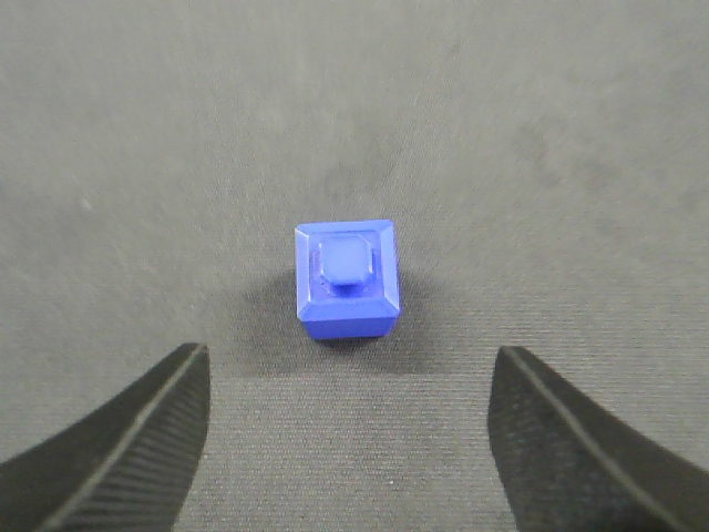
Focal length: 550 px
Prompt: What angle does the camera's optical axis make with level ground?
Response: 74 deg.

